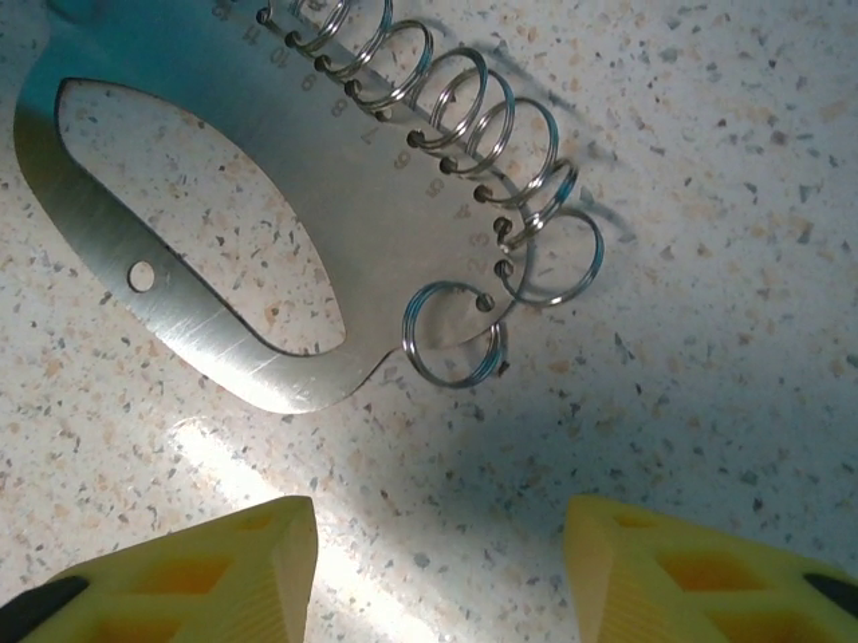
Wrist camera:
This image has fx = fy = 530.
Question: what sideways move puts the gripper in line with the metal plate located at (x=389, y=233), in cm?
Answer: 1.1 centimeters to the left

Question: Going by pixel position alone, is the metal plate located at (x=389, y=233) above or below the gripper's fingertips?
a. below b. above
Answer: b

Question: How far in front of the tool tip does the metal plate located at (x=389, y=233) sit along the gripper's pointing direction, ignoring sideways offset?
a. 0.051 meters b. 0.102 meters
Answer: a

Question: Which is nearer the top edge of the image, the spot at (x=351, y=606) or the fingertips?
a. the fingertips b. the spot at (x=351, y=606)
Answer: a

